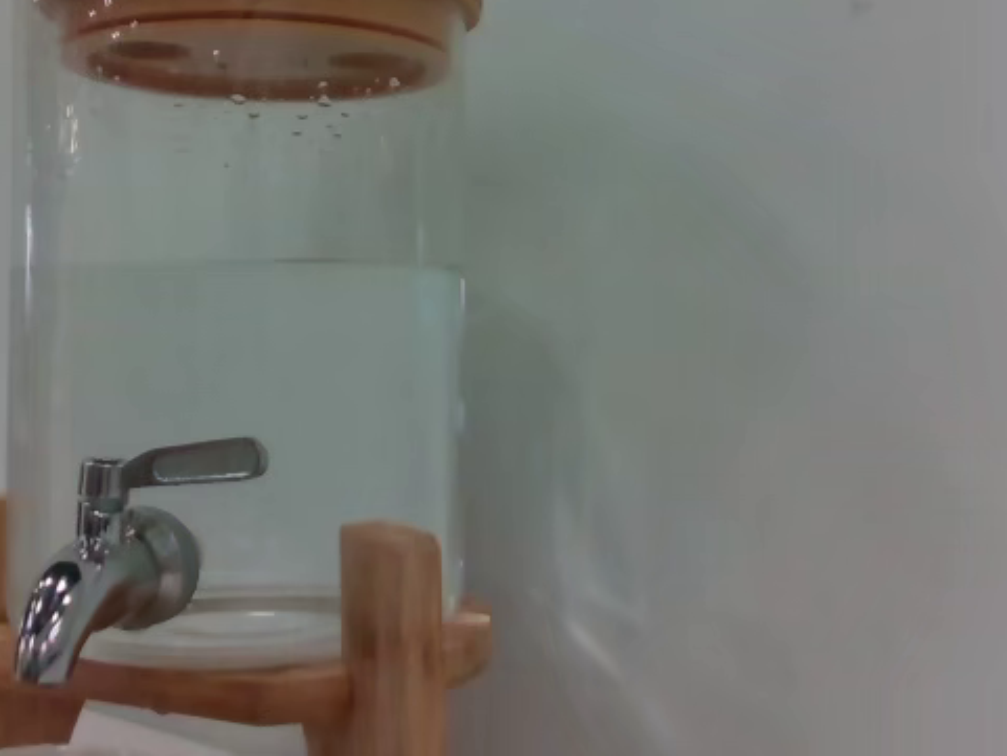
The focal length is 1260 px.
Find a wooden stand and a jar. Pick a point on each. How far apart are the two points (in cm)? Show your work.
Wooden stand: pixel (373, 702), depth ≈ 35.2 cm
Jar: pixel (237, 174), depth ≈ 37.6 cm
Gap in the image plane ≈ 15.3 cm
Depth gap = 37.6 - 35.2 = 2.4 cm
Straight-line distance = sqrt(gap in the image plane^2 + depth gap^2) = sqrt(15.3^2 + 2.4^2) = 15.5 cm
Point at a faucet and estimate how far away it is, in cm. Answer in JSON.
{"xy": [126, 576], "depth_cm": 34.1}
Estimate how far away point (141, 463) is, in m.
0.338
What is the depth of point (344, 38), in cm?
38.2
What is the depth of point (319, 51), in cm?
38.0
